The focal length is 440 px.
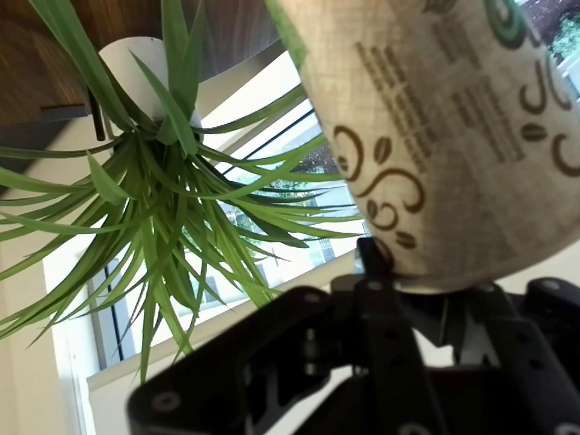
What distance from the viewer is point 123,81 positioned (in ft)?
1.507

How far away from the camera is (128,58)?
18.13 inches

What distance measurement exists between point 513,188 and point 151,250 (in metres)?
0.349

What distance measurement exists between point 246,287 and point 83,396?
127.9cm

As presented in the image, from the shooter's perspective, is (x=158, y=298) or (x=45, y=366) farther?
(x=45, y=366)

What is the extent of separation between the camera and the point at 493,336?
0.312 ft

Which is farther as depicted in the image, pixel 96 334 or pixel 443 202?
pixel 96 334

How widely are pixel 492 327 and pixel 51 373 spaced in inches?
64.17

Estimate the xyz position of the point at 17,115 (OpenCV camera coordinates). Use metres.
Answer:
(-0.336, -0.127, 0.558)

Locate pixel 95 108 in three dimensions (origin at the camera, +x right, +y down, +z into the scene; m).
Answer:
(-0.203, -0.114, 0.469)

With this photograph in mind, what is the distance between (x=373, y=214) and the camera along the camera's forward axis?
0.134 m

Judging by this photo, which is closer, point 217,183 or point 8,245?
point 217,183

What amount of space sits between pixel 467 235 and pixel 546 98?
4.1 cm

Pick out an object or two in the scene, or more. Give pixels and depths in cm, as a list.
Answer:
- printed cup [454, 157]: 11.7 cm

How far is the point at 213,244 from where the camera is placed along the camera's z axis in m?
0.450

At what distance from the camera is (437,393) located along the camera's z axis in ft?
0.286

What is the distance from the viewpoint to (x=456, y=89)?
0.115m

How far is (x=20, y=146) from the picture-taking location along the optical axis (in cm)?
139.1
